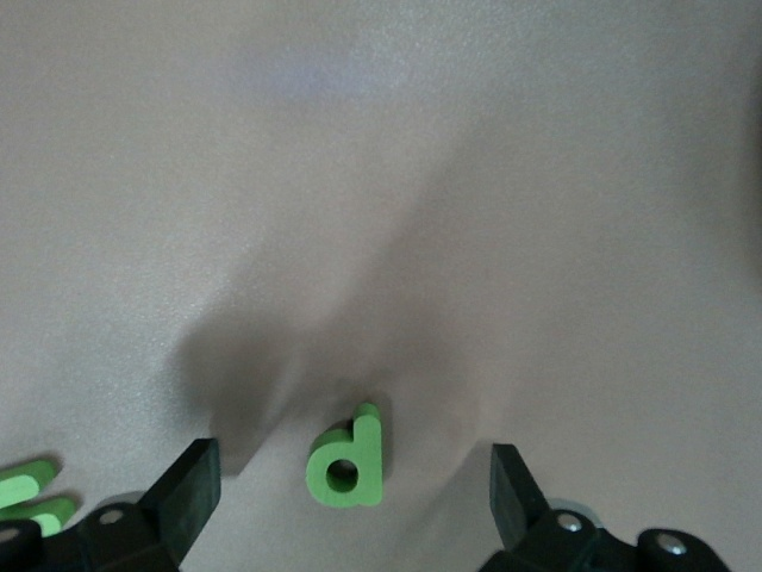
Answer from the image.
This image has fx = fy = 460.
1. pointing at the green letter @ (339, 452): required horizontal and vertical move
Translate 0.1 inches left and 0.6 inches up.
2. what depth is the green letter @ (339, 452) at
Looks like 5.6 inches.
